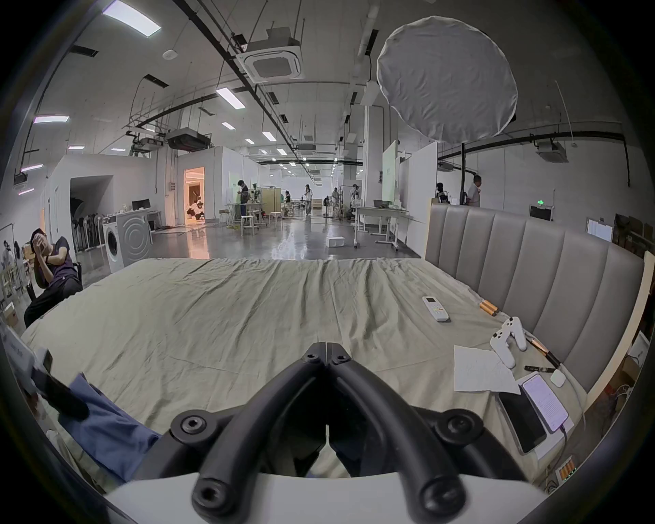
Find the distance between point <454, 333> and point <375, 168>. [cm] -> 593cm
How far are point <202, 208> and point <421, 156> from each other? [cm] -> 742cm
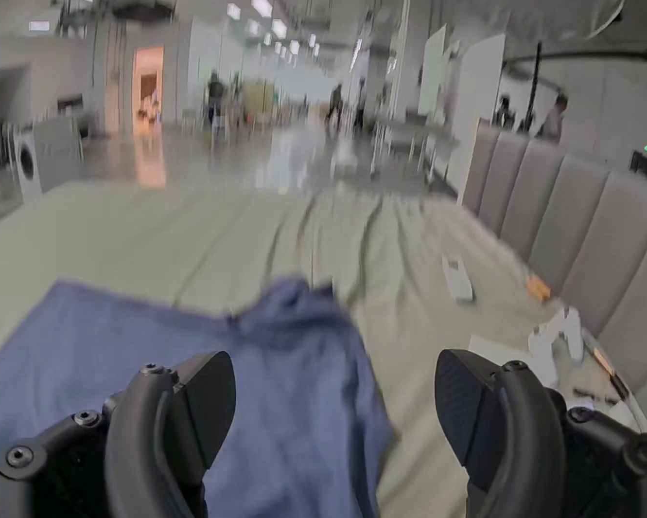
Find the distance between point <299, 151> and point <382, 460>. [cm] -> 471cm
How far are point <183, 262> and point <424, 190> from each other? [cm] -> 295cm
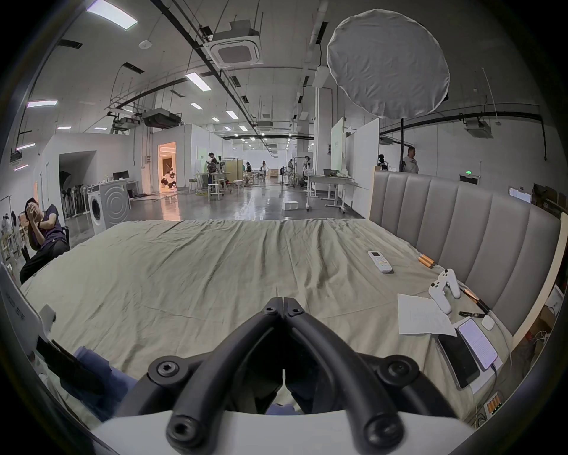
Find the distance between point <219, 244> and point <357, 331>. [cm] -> 61cm
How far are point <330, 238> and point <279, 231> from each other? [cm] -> 26cm
